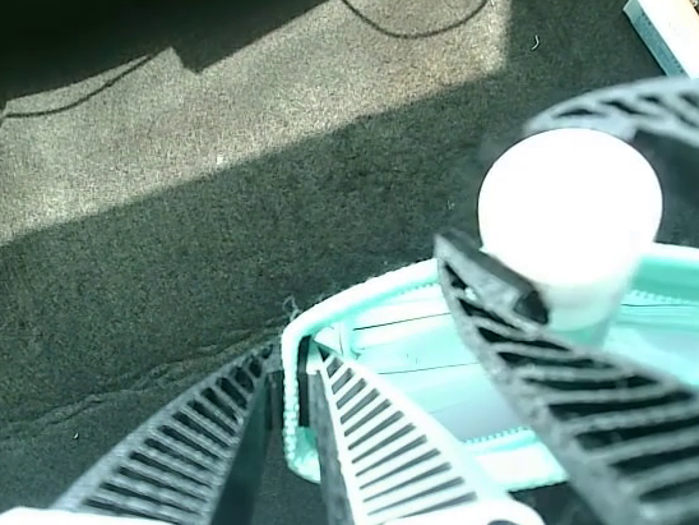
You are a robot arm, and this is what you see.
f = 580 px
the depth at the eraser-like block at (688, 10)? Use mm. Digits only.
264
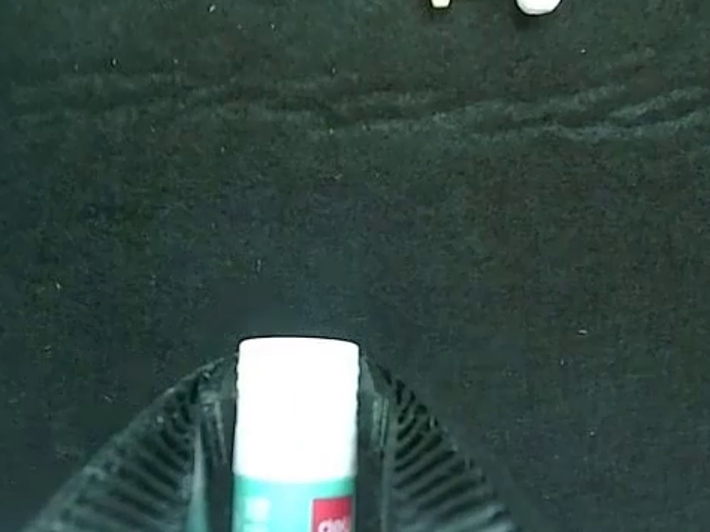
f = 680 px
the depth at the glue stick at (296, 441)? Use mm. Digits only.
113
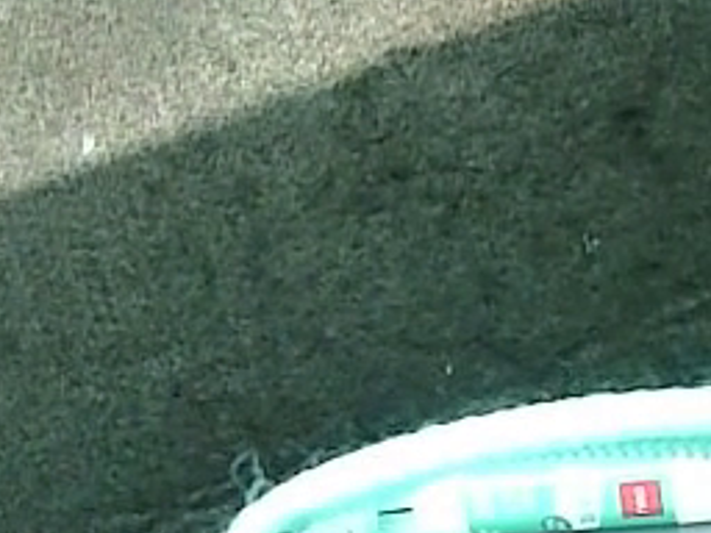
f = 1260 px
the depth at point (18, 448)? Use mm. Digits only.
276
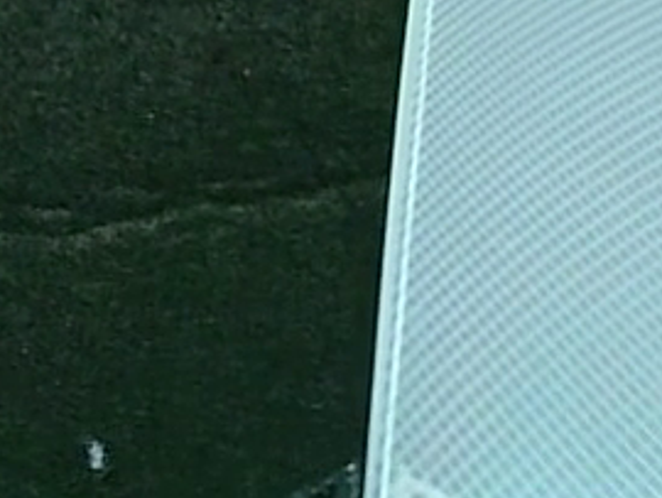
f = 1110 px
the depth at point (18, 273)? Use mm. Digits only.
245
